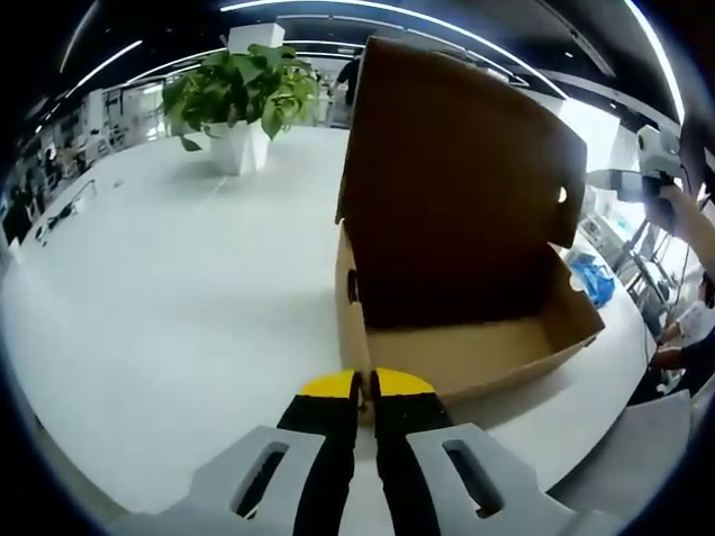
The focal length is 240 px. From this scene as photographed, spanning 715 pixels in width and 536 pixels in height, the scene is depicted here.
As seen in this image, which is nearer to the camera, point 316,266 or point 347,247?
point 347,247

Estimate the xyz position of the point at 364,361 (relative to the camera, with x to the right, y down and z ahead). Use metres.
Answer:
(0.003, 0.046, 0.110)

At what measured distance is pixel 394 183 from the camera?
19.4cm

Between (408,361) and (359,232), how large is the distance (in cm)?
13.0

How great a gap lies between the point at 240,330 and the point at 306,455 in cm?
18.6

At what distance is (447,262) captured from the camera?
24.8 cm

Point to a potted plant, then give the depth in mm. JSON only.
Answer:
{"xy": [241, 94], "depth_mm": 304}

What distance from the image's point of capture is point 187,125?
32.8cm

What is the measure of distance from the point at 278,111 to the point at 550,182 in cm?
43.5

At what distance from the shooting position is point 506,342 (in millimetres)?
231

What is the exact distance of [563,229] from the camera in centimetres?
22.4

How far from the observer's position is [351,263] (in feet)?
0.527

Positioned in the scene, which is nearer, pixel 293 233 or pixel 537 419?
pixel 537 419

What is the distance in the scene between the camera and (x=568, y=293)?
0.217 meters

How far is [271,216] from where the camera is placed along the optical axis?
35.2 cm

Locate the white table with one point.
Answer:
[155,279]

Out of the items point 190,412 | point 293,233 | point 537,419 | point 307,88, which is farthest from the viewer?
point 307,88

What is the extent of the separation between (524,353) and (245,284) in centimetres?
33.7

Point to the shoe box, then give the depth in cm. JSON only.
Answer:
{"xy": [471, 335], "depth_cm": 23.5}

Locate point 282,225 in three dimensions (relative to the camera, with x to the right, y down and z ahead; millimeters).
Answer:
(-112, -63, 339)
